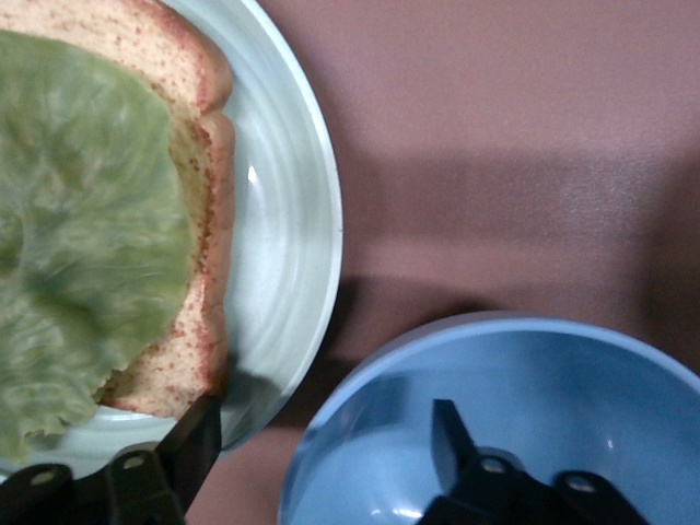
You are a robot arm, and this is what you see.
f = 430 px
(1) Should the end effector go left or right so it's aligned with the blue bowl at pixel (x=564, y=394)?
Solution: right
